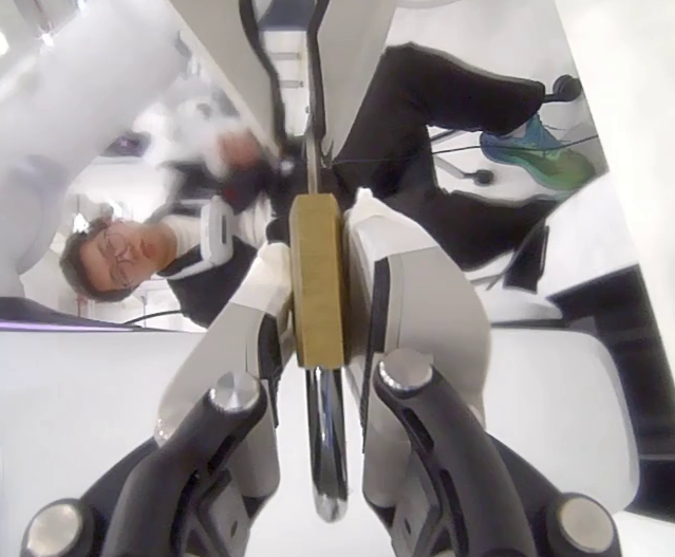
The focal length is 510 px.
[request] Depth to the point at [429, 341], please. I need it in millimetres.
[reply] The point at [429, 341] is at a depth of 87 millimetres.
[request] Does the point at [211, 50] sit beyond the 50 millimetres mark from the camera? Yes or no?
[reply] Yes
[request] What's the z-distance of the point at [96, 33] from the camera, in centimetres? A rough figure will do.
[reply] The range from the camera to the point at [96, 33] is 40 centimetres.
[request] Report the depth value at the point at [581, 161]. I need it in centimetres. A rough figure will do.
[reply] Relative to the camera, the point at [581, 161] sits at a depth of 118 centimetres.
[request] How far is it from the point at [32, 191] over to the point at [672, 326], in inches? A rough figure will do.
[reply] The segment joining the point at [32, 191] and the point at [672, 326] has a length of 19 inches.
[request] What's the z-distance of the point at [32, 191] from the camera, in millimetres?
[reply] From the viewpoint of this photo, the point at [32, 191] is 415 millimetres away.
